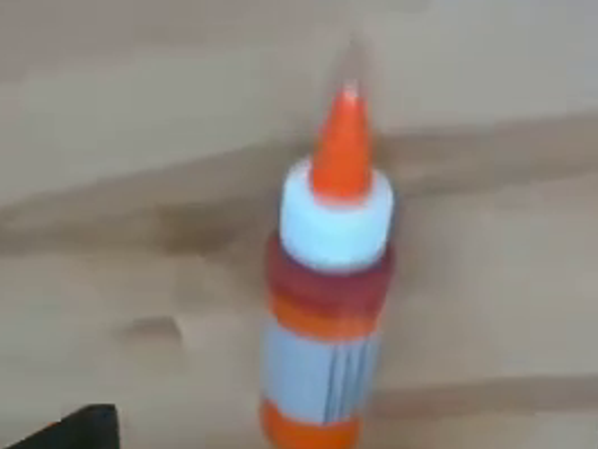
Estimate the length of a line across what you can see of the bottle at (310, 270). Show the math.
Actual span ≈ 3.2 cm
Edge pixels: (266, 268), (390, 274)
Span in pixels = sqrt((390 - 266)^2 + (274 - 268)^2) = 124 px
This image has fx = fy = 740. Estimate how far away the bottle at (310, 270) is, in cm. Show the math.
Depth = focal length * actual span / span in pixels = 740 * 3.2 / 124 = 19.1 cm
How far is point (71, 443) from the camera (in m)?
0.089
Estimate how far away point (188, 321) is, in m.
0.249
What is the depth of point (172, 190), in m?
0.211
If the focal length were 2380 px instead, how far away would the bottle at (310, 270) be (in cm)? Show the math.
Depth = focal length * actual span / span in pixels = 2380 * 3.2 / 124 = 61.4 cm
